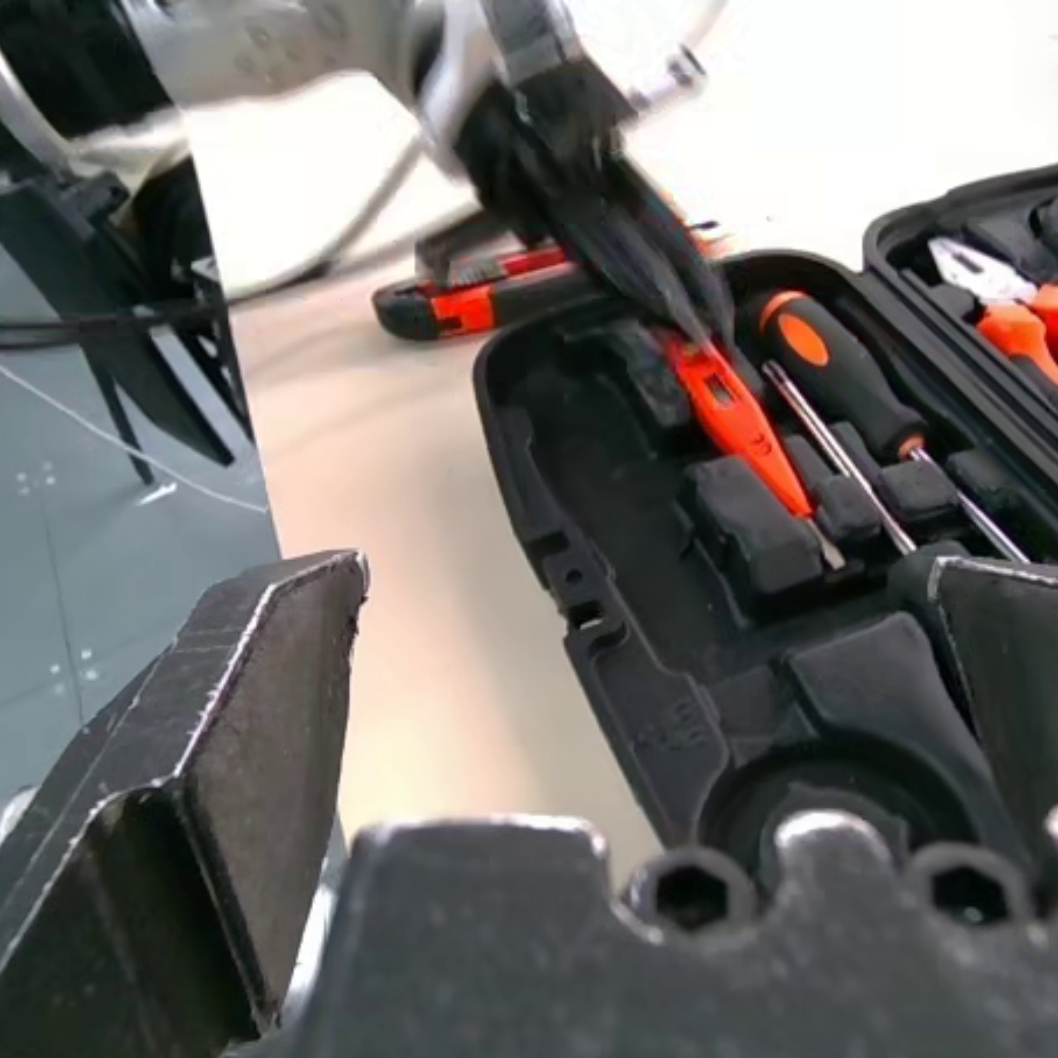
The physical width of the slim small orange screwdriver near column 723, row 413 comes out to 1.9 cm.
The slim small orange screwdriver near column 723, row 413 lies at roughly 28.8 cm from the camera.
